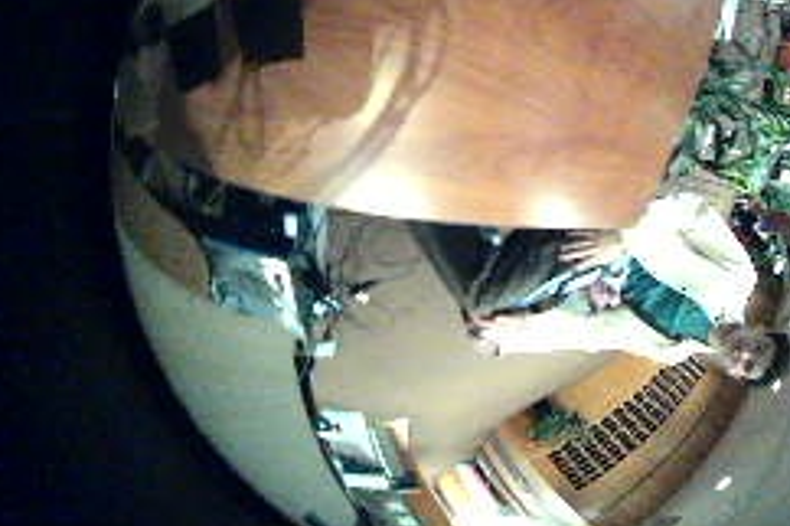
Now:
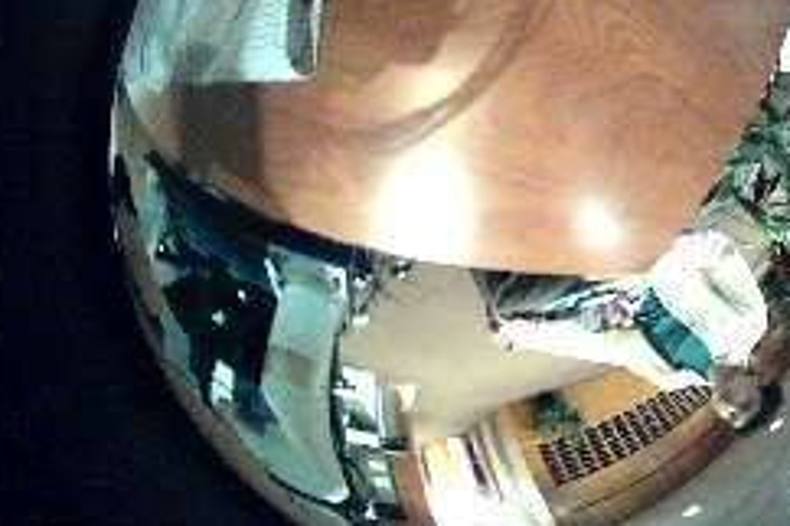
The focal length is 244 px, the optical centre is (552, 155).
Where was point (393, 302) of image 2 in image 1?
[362, 331]
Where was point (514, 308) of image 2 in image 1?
[493, 307]
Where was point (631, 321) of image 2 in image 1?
[619, 299]
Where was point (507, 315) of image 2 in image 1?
[487, 315]
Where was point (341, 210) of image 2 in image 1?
[267, 146]
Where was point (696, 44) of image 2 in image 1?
out of view
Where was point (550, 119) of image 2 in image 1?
[520, 15]
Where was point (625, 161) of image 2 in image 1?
[601, 78]
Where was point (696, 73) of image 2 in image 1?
out of view
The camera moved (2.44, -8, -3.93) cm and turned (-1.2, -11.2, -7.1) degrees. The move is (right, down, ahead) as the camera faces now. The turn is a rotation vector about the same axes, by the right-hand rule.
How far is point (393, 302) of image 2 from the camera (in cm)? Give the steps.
Match in image 1: (362, 331)
Lens distortion: too large to triangulate
Depth by eye ≈ 119.9 cm
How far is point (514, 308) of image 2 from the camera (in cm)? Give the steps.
Match in image 1: (493, 307)
Lens distortion: too large to triangulate
Depth by eye ≈ 61.3 cm
